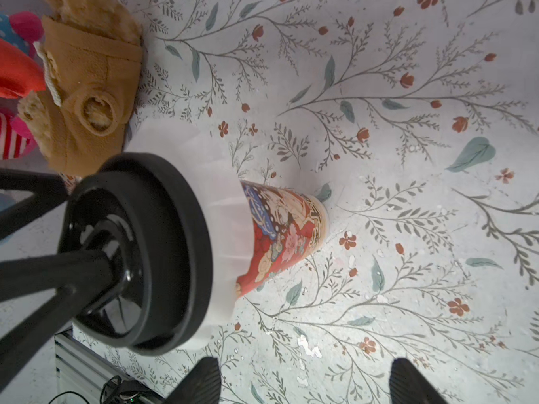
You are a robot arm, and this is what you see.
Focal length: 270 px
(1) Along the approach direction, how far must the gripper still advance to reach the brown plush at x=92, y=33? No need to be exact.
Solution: ~32 centimetres.
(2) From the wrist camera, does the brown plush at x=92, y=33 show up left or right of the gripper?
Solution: Left.
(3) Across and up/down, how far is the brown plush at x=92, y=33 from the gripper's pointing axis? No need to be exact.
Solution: Left 26 centimetres; up 14 centimetres.
